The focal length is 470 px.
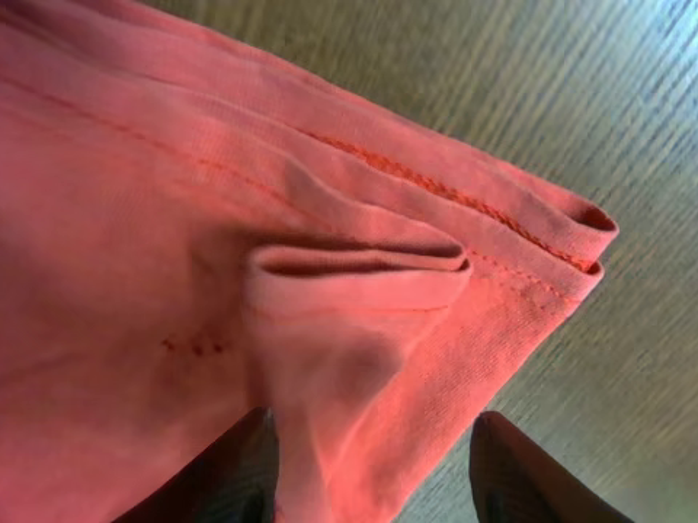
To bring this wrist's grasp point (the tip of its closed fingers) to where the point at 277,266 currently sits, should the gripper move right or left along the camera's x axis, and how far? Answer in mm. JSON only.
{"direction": "left", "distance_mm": 21}

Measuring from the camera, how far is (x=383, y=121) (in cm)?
9.5

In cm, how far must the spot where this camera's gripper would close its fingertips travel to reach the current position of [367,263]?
3.7

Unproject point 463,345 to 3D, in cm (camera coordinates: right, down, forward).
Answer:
(3.0, 2.2, 12.3)

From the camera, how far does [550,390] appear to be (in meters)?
0.133

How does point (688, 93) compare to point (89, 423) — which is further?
point (89, 423)

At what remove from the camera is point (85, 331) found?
0.409ft

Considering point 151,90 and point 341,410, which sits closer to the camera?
point 151,90

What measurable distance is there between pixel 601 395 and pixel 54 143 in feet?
0.503

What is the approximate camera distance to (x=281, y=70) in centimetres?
9.1

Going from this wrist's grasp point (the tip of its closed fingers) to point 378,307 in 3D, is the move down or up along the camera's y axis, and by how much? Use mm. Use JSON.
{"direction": "up", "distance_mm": 23}

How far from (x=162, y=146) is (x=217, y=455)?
62 millimetres

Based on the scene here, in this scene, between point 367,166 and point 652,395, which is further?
point 652,395

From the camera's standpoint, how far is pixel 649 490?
6.12 inches

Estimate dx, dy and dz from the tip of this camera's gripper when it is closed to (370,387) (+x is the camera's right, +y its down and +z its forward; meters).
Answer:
(0.001, 0.000, 0.035)

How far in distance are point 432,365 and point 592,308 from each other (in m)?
0.044

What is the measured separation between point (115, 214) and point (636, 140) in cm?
11.5

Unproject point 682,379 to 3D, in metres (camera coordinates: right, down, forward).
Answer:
(0.096, 0.034, 0.130)

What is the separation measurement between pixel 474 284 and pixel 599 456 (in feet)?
0.274

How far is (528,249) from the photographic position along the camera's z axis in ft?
0.349

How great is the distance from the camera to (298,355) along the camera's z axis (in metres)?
0.124

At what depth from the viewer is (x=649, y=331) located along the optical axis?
122 mm

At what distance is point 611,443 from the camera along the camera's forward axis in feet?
0.473

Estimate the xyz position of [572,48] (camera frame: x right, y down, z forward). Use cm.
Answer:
(4.3, -4.1, 8.8)

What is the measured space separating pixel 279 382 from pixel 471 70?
90mm
